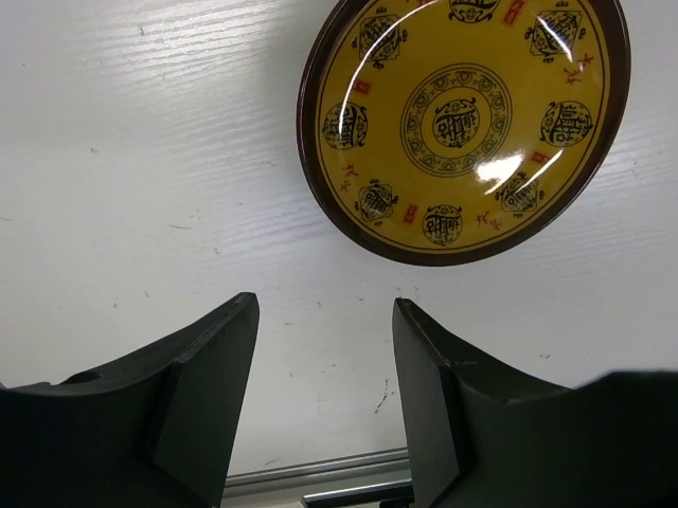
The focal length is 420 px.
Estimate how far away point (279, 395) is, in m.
0.314
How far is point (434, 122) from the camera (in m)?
0.199
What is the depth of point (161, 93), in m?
0.197
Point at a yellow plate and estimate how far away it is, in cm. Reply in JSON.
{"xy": [458, 119], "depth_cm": 19.9}
